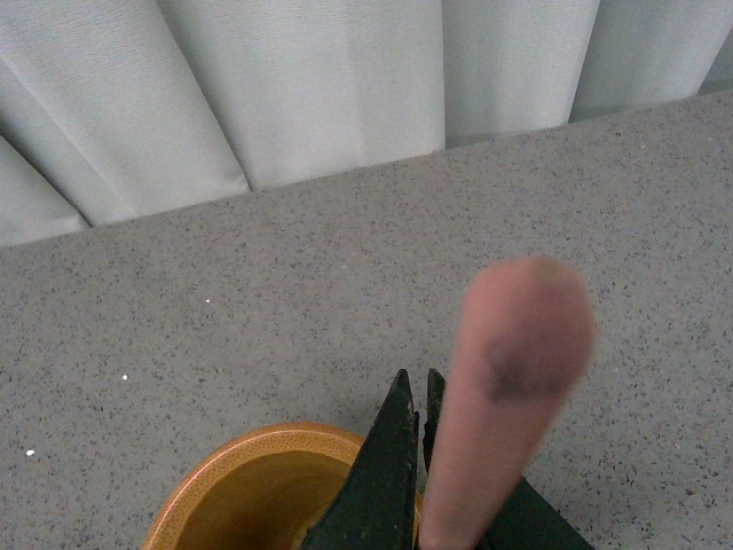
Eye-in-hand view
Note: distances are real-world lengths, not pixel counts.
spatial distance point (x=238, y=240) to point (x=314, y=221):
6 centimetres.
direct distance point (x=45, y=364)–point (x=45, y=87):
18 centimetres.
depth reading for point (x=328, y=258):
32 centimetres.
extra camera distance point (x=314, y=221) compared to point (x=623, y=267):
5 centimetres.
